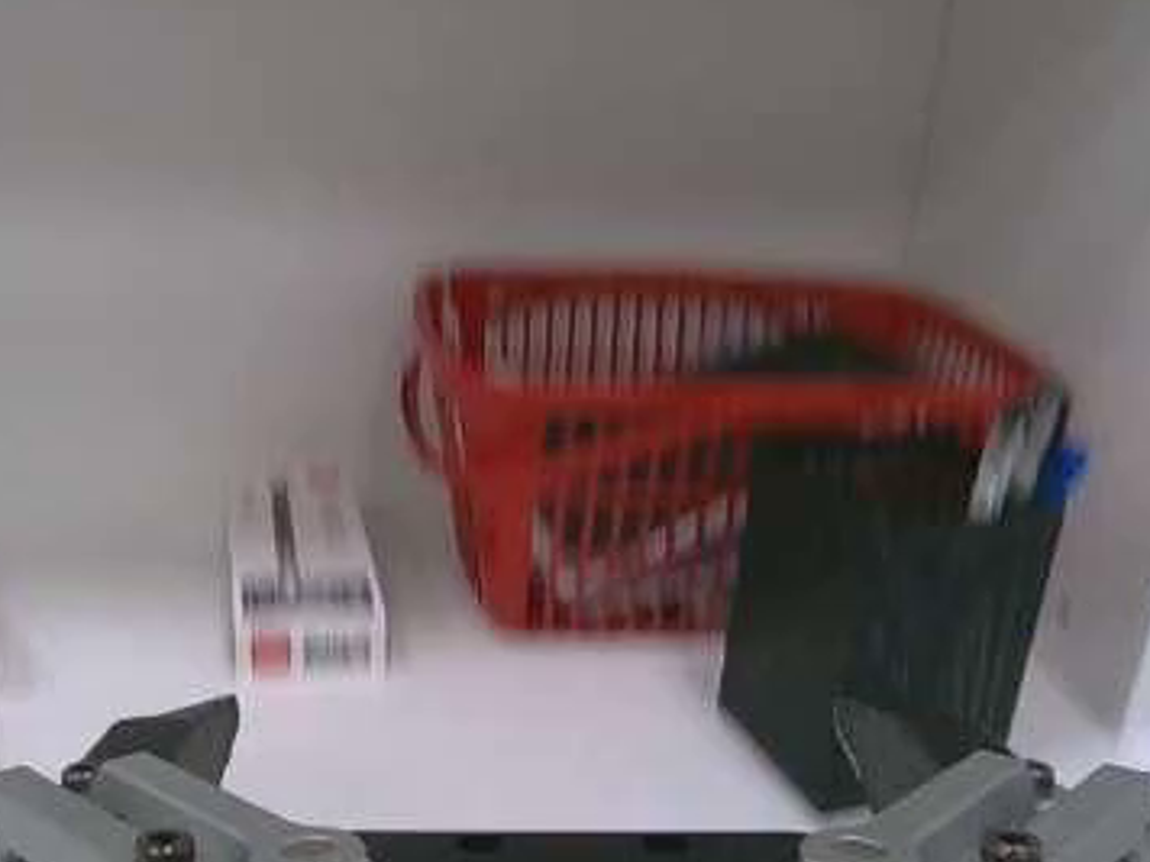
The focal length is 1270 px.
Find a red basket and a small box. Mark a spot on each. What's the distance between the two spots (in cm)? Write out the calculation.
Red basket: at (705, 440), depth ≈ 46.2 cm
Small box: at (311, 576), depth ≈ 50.1 cm
Gap in the image plane ≈ 15.9 cm
Depth gap = 50.1 - 46.2 = 3.9 cm
Total distance = √(gap in the image plane² + depth gap²) = √(15.9² + 3.9²) = 16.4 cm
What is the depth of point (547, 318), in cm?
61.9
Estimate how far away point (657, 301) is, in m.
0.620
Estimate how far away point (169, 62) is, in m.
0.562
